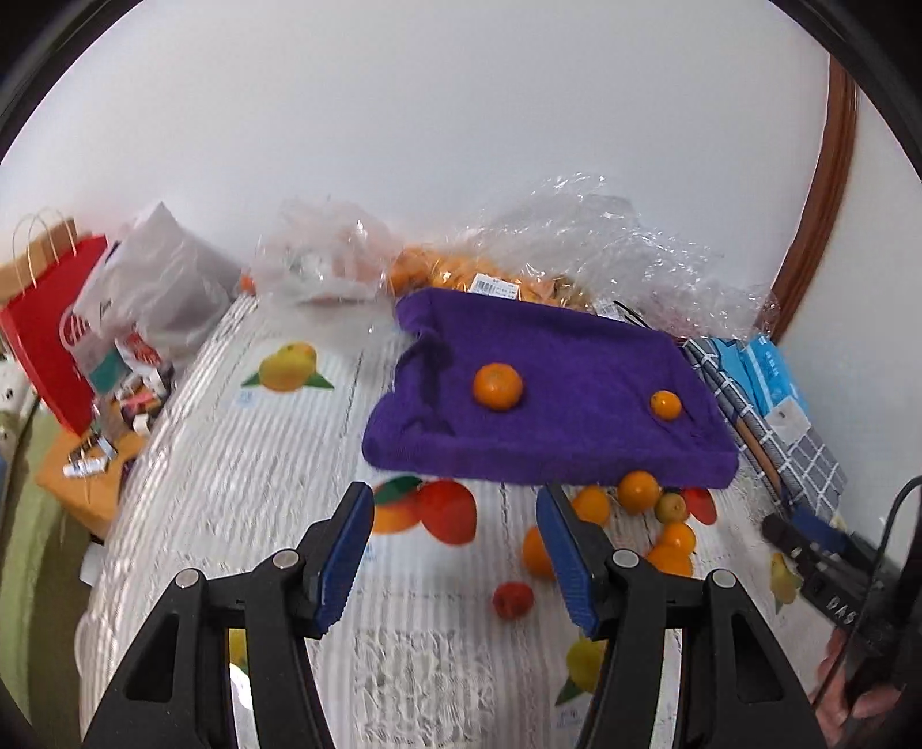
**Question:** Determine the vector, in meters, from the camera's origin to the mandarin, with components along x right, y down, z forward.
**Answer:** (0.035, -0.010, 0.291)

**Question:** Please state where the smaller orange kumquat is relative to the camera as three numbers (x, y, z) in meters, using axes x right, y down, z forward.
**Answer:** (0.220, 0.005, 0.323)

